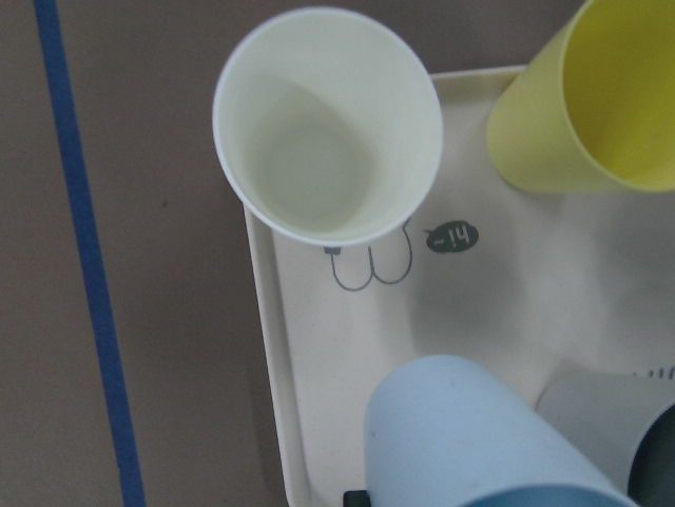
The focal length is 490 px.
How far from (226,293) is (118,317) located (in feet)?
0.169

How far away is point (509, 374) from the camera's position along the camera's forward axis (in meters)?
0.261

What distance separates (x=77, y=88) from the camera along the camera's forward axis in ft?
0.764

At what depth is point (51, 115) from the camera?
0.231 metres

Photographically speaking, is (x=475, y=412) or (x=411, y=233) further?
(x=411, y=233)

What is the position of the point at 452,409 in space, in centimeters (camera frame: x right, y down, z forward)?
(3.6, 4.8, 15.3)

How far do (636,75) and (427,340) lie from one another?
158 millimetres

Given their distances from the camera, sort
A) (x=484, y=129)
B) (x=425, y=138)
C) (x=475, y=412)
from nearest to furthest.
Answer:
(x=475, y=412)
(x=425, y=138)
(x=484, y=129)

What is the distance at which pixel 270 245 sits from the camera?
242 millimetres

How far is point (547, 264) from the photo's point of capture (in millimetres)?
264

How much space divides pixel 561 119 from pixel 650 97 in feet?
0.252

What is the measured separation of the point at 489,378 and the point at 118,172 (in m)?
0.190

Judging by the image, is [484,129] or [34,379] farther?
[484,129]

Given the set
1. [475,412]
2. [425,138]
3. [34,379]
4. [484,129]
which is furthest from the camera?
[484,129]

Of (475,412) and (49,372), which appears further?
(49,372)

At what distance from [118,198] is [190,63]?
7.4 centimetres

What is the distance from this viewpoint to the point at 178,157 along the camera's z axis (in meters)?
0.239

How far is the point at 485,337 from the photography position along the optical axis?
25.9 centimetres

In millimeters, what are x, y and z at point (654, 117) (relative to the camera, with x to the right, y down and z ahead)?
(143, -63, 221)

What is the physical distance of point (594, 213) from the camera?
10.55 inches

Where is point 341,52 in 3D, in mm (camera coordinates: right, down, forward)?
(1, -75, 181)

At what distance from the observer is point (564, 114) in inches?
6.94
